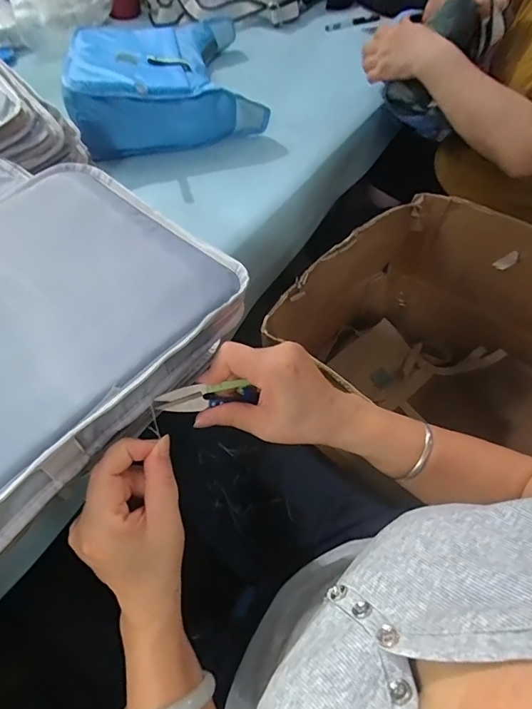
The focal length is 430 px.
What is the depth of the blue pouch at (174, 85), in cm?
73.3
